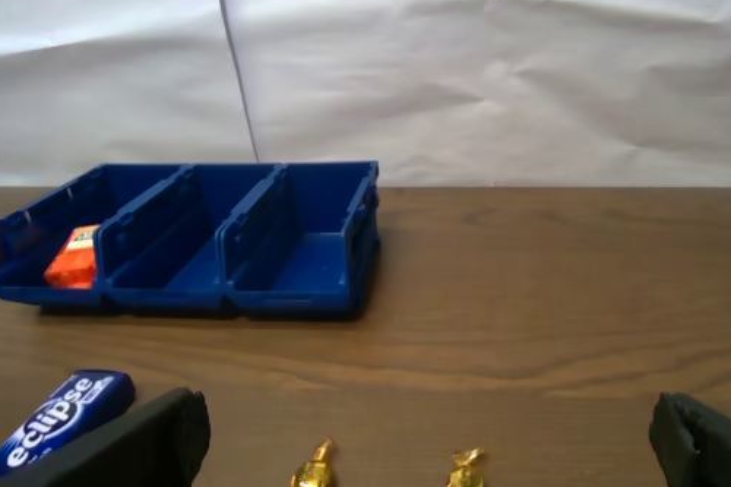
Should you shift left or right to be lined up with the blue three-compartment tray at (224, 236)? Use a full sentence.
In the photo, the blue three-compartment tray is found to the left of the gripper.
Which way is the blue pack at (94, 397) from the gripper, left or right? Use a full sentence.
Relative to my fingers, the blue pack at (94, 397) is on my left.
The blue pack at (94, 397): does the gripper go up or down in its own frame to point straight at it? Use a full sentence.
For pointing at the blue pack at (94, 397), the required vertical shift in the gripper's own frame is down.
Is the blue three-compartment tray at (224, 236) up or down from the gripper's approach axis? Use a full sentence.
In the tool frame, pointing straight at the blue three-compartment tray at (224, 236) requires the gripper to move down.
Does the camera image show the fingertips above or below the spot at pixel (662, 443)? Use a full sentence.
In the camera image, the fingertips are above the spot at pixel (662, 443).
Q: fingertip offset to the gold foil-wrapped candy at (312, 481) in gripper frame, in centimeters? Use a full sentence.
The move that takes the tool tip to the gold foil-wrapped candy at (312, 481), in its own frame, is 6.9 cm to the left, 16.1 cm down and 9.3 cm forward.
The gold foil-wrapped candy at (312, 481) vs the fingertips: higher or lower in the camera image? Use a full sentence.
The gold foil-wrapped candy at (312, 481) is lower in the camera image.
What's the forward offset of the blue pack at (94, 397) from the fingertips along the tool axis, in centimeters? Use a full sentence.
The remaining forward travel before the fingers are even with the blue pack at (94, 397) is 13.9 cm.
